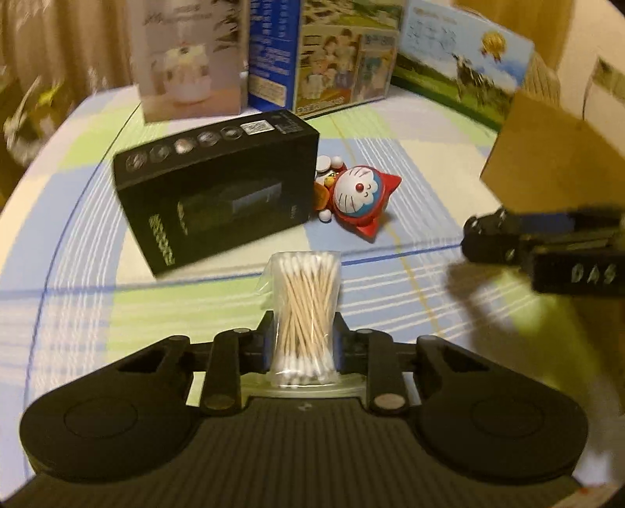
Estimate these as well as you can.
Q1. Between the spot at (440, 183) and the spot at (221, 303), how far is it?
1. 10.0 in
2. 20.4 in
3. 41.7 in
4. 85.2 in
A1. 1

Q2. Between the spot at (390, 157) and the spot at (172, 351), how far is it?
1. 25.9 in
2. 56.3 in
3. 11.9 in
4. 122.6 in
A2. 3

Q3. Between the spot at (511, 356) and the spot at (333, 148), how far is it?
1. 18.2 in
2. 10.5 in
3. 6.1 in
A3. 2

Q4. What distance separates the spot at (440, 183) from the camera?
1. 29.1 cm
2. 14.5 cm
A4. 1

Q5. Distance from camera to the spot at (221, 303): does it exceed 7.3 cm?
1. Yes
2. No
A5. 1

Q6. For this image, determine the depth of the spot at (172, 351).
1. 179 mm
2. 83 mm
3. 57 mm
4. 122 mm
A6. 2

